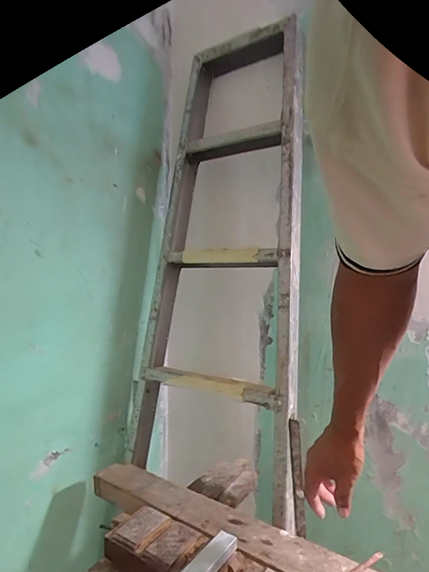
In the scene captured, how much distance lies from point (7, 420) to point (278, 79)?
3.975 ft

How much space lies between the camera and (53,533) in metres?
0.925

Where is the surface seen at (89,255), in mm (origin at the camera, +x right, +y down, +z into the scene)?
(-367, -90, 1025)

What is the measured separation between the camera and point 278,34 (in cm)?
104.6

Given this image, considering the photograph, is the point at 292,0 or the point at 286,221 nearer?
the point at 286,221

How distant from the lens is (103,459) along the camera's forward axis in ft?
3.462

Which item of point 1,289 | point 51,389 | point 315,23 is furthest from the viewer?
point 315,23

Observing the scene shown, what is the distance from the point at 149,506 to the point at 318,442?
441mm

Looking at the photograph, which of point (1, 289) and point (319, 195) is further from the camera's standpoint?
point (319, 195)

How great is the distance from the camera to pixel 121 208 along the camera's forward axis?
1067 mm

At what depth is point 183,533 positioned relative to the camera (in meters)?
0.675

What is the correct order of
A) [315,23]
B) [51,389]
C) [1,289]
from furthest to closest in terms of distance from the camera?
[315,23], [51,389], [1,289]

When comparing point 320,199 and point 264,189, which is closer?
point 320,199

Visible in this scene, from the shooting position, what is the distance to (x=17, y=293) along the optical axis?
0.902 metres

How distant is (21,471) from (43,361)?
0.266 meters

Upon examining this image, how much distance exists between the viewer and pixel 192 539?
664 millimetres

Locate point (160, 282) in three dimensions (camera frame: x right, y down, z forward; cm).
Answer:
(-16.3, -0.9, 104.7)

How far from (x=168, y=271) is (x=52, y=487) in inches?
25.83

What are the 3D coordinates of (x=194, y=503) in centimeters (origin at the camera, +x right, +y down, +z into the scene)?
(-4.6, 48.6, 78.0)

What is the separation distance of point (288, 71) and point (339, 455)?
3.017ft

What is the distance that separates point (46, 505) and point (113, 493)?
0.775 feet

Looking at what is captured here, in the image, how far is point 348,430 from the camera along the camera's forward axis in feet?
1.607

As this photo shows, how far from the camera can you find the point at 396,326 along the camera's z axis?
42.5cm
